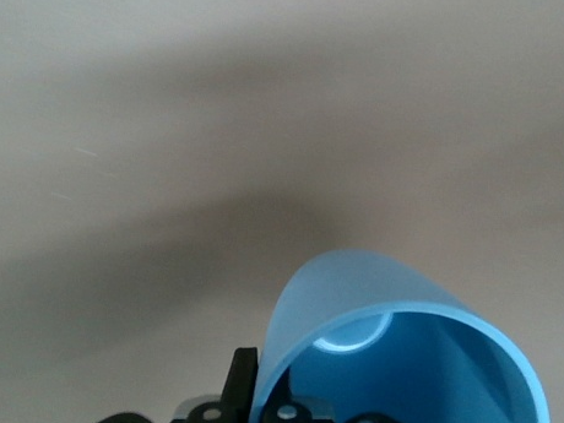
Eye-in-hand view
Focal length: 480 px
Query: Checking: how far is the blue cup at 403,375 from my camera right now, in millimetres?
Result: 203mm or so.
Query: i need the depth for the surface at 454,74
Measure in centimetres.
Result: Around 27.2cm.
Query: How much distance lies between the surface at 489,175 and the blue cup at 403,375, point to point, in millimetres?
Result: Around 160mm, point to point.
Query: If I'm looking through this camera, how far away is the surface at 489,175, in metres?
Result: About 0.304m.
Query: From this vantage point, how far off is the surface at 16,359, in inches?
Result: Depth: 12.0in.
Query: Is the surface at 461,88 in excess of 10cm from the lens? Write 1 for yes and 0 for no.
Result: 1
